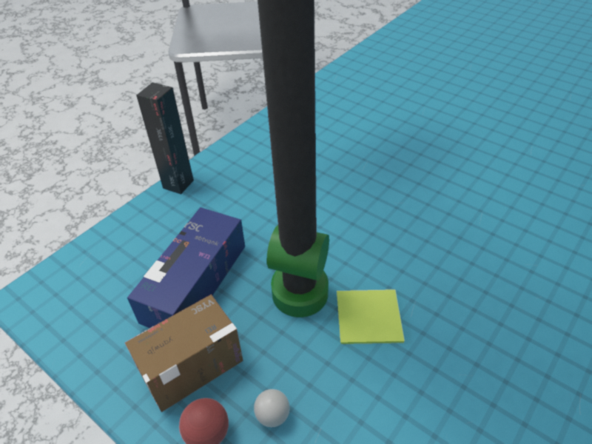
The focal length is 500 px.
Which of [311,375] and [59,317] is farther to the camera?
[59,317]

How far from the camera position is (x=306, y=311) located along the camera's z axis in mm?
706

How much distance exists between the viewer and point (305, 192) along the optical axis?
22.34 inches

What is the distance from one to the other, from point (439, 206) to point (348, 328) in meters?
0.303

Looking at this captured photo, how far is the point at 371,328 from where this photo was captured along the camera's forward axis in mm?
697

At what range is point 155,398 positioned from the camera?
59.9cm

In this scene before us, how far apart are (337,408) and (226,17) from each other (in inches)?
64.43

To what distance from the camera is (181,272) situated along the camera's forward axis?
70.0 centimetres

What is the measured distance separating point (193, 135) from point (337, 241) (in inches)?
49.25

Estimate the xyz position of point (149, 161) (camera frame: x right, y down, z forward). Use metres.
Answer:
(-0.588, -0.243, 2.028)

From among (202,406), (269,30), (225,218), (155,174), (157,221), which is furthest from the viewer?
(155,174)

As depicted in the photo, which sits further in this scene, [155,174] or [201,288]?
[155,174]

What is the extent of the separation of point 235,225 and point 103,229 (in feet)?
0.830

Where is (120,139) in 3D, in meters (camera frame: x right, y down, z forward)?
(-0.743, -0.350, 2.140)

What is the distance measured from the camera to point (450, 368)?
2.156ft

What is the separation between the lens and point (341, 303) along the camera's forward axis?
2.390ft

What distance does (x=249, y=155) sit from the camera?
98.6 centimetres
